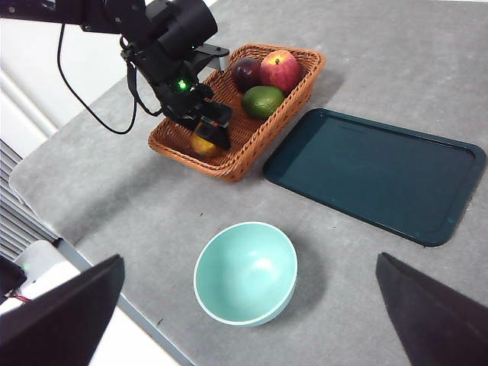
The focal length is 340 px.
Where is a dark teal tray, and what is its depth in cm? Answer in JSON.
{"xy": [374, 171], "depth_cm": 47.0}
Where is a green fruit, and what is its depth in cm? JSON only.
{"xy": [263, 101], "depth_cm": 55.0}
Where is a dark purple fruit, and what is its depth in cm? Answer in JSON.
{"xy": [246, 73], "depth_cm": 59.8}
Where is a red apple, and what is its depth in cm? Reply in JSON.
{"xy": [280, 70], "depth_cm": 56.0}
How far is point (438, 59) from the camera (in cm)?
57.4
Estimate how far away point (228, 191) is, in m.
0.530
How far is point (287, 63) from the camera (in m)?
0.562
